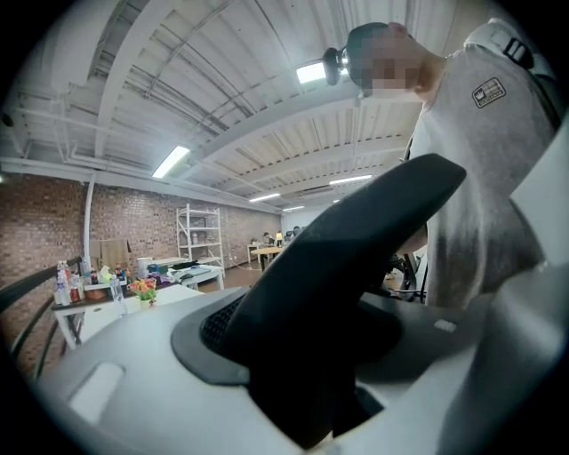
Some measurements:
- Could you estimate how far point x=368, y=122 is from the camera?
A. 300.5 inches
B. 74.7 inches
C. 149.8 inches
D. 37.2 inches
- B
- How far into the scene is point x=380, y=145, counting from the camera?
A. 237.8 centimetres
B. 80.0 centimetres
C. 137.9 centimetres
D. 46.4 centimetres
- A
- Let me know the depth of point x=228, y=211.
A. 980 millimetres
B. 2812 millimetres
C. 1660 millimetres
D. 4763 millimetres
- D
